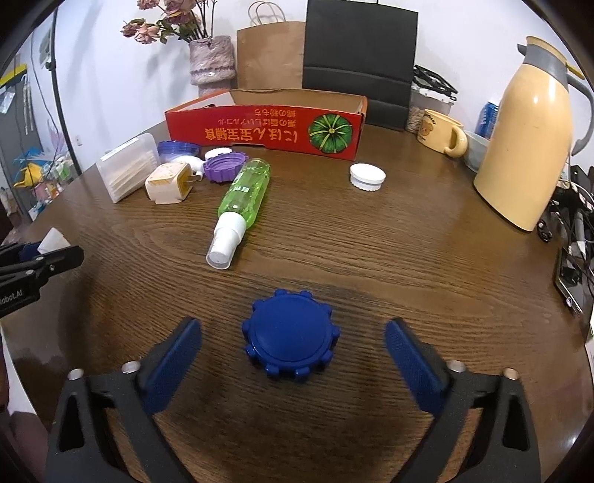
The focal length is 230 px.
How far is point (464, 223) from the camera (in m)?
0.210
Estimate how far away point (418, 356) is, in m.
0.073
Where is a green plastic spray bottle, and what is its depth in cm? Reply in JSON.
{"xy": [243, 195], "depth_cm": 17.5}
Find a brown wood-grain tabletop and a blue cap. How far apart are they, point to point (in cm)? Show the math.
Brown wood-grain tabletop: pixel (371, 260), depth: about 17.0 cm
Blue cap: pixel (291, 340), depth: about 11.0 cm
Offset in the image plane: about 7.2 cm
Depth offset = 17.0 - 11.0 = 6.0 cm
Total distance = sqrt(offset in the image plane^2 + depth offset^2) = sqrt(7.2^2 + 6.0^2) = 9.4 cm
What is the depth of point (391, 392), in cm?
10.3
